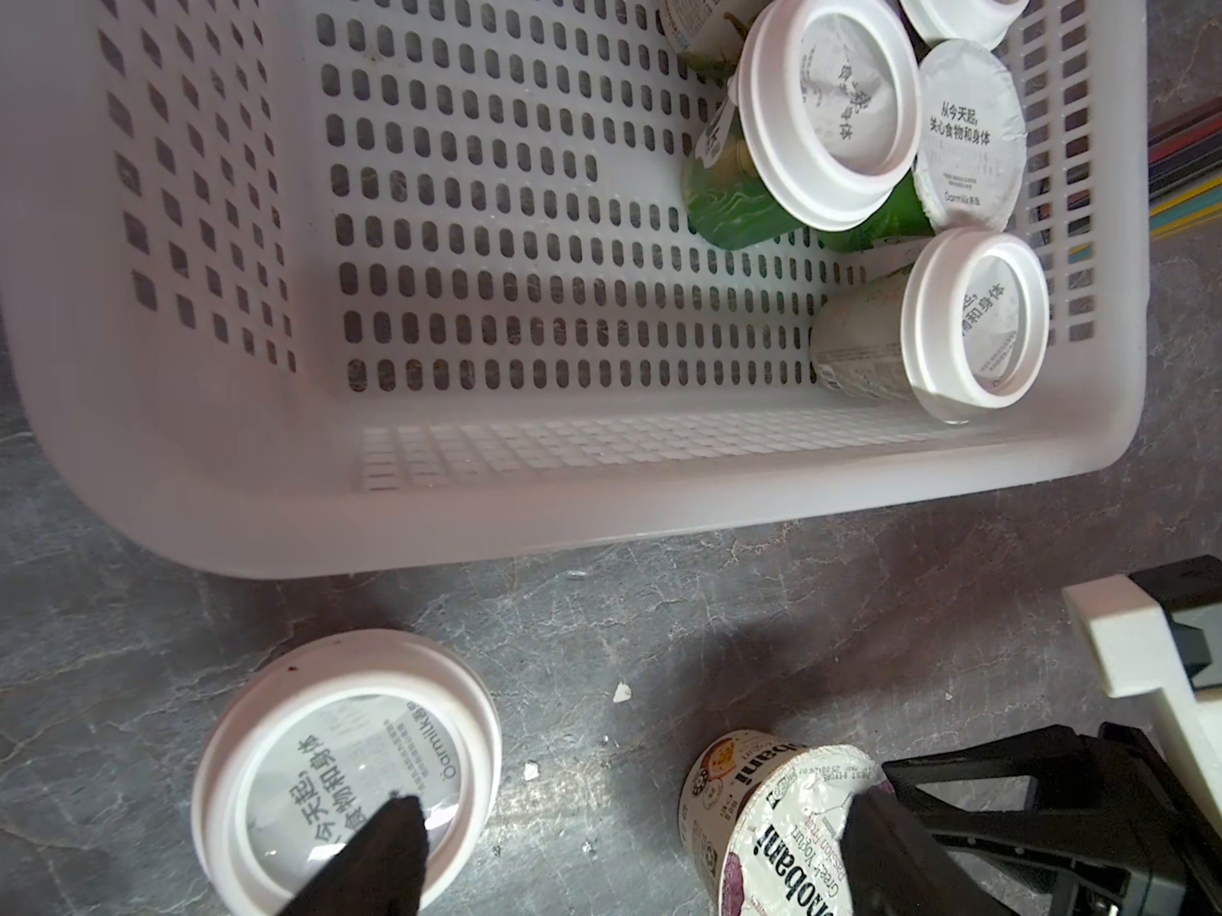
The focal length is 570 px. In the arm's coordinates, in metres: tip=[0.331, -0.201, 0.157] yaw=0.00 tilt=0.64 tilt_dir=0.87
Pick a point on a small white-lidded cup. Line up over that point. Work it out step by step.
Small white-lidded cup: at (936, 338)
Going straight down, the gripper lands at: (480, 637)
Error right in the image: about 0.156 m
Error up in the image: about 0.108 m
Image right, in the arm's axes = (cos(yaw), sin(yaw)) = (cos(0.00), sin(0.00)) = (1.000, 0.000)
Image up, in the arm's axes = (-sin(yaw), cos(yaw)) = (0.000, 1.000)
Move = error right * image right + error up * image up = 0.156 * (1.000, 0.000) + 0.108 * (0.000, 1.000) = (0.156, 0.108) m
Goal = tip + move = (0.331, -0.201) + (0.156, 0.108) = (0.487, -0.093) m
Distance to move = sqrt(0.156^2 + 0.108^2) = 0.190 m
Lined up already (within 0.02 m)? 0.190 >= 0.02, so no
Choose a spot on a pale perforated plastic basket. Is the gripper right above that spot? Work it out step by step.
Pale perforated plastic basket: at (381, 330)
Going straight down, the gripper lands at: (480, 637)
Error right in the image: about -0.035 m
Error up in the image: about 0.110 m
Image right, in the arm's axes = (cos(yaw), sin(yaw)) = (cos(0.00), sin(0.00)) = (1.000, 0.000)
Image up, in the arm's axes = (-sin(yaw), cos(yaw)) = (0.000, 1.000)
Move = error right * image right + error up * image up = -0.035 * (1.000, 0.000) + 0.110 * (0.000, 1.000) = (-0.035, 0.110) m
Goal = tip + move = (0.331, -0.201) + (-0.035, 0.110) = (0.296, -0.091) m
Distance to move = sqrt((-0.035)^2 + 0.110^2) = 0.115 m
Lined up (within 0.02 m)? 0.115 >= 0.02, so no
